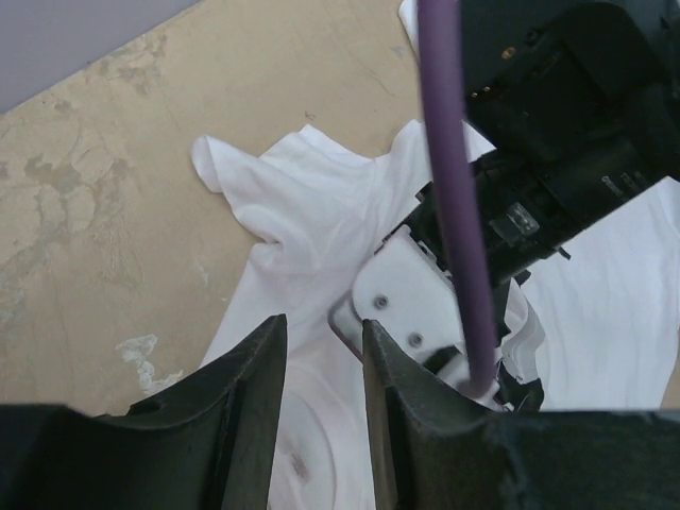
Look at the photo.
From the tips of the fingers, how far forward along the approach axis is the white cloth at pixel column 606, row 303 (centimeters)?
Roughly 17.7 cm.
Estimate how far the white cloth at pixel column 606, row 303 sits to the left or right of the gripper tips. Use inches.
Looks like 11.4 in right.
